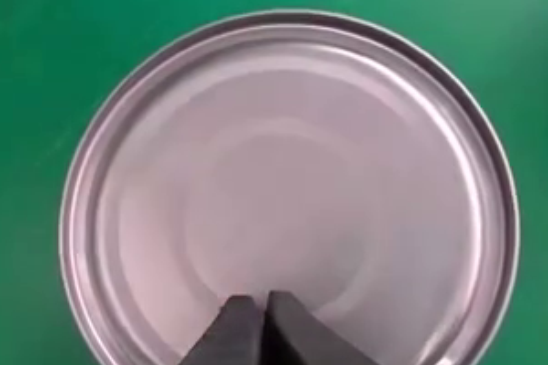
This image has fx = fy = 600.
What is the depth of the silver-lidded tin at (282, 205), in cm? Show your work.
Actual span ~ 10.1 cm
Endpoints: (63, 209), (516, 201)
Span in the image = sqrt((516 - 63)**2 + (209 - 201)**2) = 453 px
Depth = focal length * actual span / span in the image = 600 * 10.1 / 453 = 13.4 cm
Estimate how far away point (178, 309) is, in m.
0.134
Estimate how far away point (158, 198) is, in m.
0.136
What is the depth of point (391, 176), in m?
0.130
